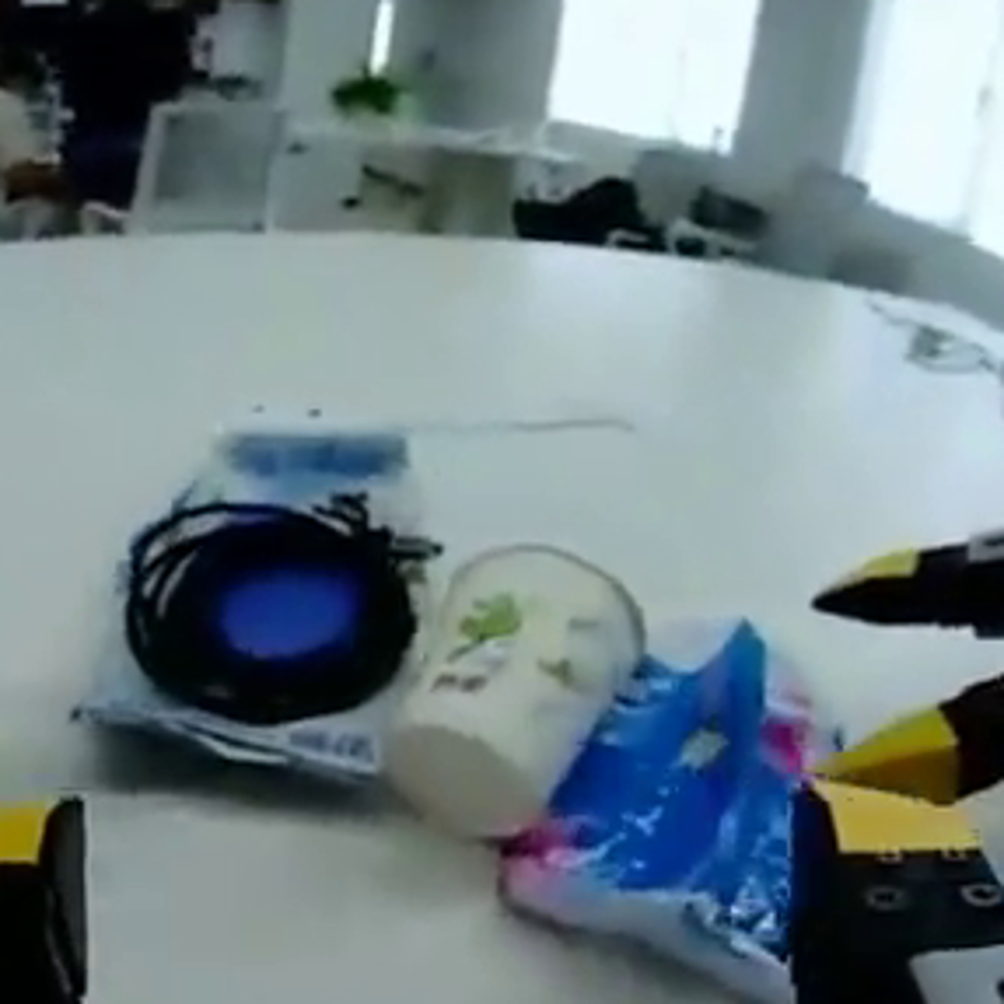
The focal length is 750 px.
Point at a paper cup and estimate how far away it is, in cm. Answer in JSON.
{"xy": [536, 638], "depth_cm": 22.1}
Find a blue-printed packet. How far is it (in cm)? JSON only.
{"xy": [662, 841], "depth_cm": 20.2}
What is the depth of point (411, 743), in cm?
20.9
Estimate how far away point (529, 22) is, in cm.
419.3
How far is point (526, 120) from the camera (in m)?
4.390
